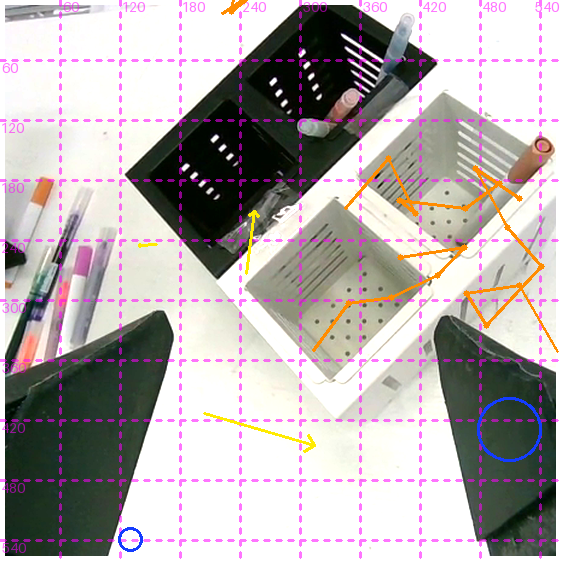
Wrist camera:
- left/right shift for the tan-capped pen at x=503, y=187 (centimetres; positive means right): 11.0
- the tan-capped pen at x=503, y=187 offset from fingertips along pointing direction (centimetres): 12.8
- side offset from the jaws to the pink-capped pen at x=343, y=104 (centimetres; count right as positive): 1.8
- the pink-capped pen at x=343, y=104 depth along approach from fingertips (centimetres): 17.9
